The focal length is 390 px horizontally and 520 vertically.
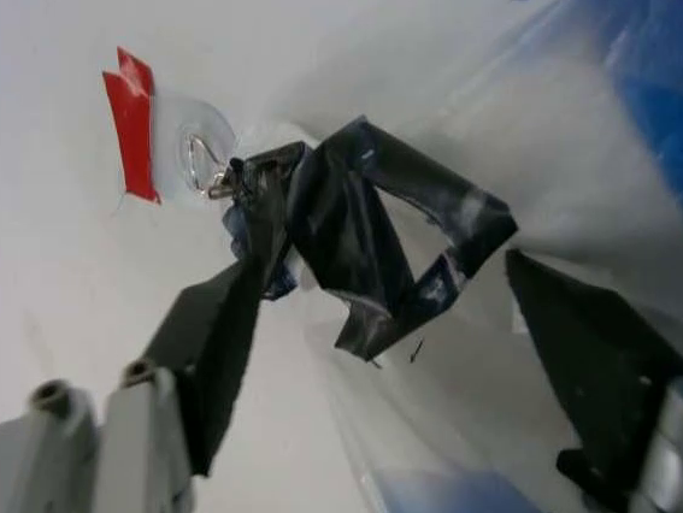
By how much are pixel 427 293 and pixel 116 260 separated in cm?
22.6

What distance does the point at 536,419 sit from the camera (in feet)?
0.472

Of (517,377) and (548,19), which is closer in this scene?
(548,19)

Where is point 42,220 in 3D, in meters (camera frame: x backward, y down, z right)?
(-0.280, -0.019, -0.214)

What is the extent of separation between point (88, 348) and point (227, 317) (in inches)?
11.56

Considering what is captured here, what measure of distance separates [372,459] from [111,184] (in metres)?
0.196

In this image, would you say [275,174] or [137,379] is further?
[275,174]

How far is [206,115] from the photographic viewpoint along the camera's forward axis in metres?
0.182

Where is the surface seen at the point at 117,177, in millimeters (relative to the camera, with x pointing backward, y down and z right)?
(-228, -34, -130)

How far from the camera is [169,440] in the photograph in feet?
0.249

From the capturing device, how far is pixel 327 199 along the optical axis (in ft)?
0.402

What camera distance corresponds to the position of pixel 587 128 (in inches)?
4.22

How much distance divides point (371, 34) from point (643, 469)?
0.121 meters

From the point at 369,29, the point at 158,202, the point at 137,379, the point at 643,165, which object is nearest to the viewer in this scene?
the point at 137,379

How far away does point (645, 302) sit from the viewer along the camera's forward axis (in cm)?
11.7

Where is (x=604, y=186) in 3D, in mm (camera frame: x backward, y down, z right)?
(-109, -15, 74)

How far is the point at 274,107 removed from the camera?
0.536 ft

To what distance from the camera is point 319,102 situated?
15.4cm

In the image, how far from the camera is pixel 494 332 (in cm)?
14.4

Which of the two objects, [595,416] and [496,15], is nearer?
[595,416]

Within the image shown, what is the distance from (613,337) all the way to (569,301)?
13 mm

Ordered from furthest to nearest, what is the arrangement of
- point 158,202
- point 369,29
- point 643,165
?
point 158,202 → point 369,29 → point 643,165

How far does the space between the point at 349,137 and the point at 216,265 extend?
126 millimetres
